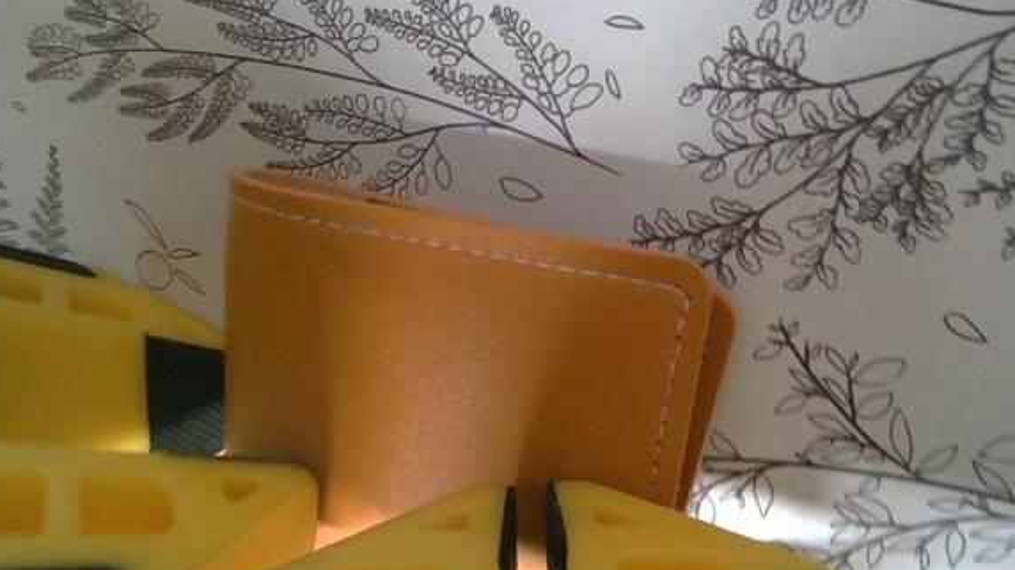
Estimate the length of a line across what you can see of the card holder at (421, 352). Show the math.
True size: about 7.3 cm
Opposite edges: (227, 331), (704, 434)
Size in the image = sqrt((704 - 227)^2 + (434 - 331)^2) = 488 px
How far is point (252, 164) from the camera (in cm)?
11.7
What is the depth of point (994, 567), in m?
0.093
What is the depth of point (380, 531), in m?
0.076
